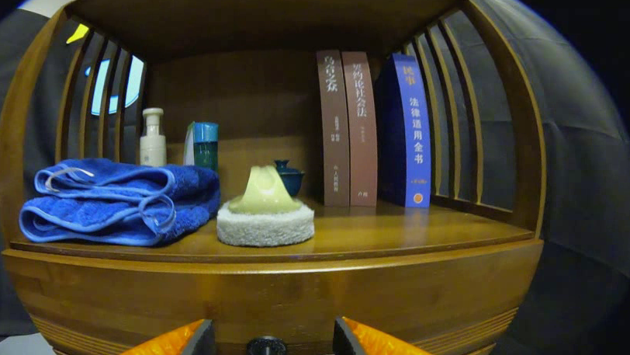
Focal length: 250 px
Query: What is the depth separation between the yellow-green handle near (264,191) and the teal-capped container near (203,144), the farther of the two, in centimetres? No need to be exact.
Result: 17
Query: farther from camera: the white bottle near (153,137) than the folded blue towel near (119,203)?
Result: yes
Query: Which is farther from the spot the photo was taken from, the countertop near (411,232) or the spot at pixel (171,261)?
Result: countertop near (411,232)
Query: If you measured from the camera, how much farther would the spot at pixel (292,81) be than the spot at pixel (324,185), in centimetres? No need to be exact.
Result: 15
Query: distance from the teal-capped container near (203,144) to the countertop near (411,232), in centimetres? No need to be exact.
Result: 30
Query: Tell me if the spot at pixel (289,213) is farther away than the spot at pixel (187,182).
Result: no
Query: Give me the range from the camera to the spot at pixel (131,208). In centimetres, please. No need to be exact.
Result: 15
